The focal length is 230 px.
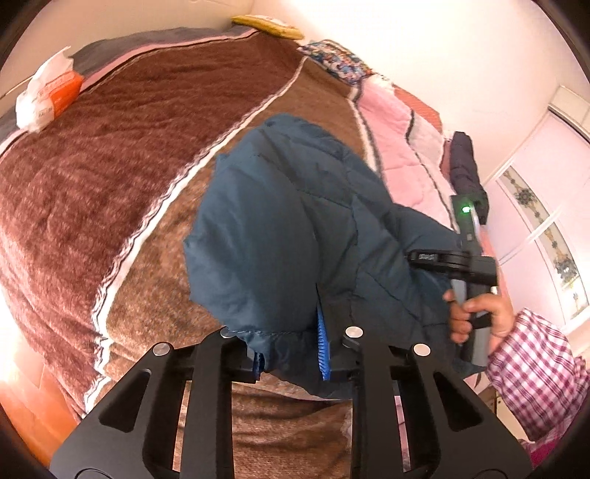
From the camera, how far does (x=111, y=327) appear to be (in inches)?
5.31

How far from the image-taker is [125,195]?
19.7 centimetres

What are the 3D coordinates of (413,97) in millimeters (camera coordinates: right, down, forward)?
(872, -995, 1214)

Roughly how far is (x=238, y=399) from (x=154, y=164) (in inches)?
10.68

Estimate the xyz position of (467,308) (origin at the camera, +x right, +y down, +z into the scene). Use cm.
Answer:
(20.0, 8.2, 19.0)

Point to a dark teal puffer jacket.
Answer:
[280, 228]

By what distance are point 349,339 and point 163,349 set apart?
0.223ft

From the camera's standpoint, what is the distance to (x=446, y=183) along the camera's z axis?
1021 mm

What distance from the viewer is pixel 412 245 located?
0.284 m

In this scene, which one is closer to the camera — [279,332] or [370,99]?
[279,332]

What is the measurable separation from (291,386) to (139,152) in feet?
1.047

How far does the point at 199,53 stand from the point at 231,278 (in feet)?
2.220

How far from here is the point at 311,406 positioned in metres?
0.179

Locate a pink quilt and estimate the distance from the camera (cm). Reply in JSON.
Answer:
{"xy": [398, 147], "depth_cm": 83.0}

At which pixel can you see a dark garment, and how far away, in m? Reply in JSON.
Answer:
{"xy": [467, 165], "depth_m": 1.070}

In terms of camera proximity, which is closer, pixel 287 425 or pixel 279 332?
pixel 279 332

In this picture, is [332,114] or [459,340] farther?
[332,114]

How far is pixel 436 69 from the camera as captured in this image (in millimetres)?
1049

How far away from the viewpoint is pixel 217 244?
96 millimetres

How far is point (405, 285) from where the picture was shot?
21.8 cm
